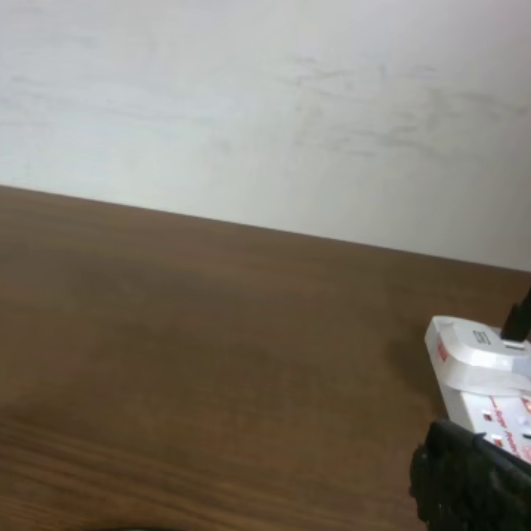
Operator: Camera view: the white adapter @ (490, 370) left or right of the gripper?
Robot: Right.
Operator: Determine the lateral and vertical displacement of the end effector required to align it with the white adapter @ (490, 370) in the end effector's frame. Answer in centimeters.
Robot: 20.0 cm to the right and 13.1 cm down.
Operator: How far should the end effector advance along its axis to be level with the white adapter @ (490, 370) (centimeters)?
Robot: Around 19.6 cm.
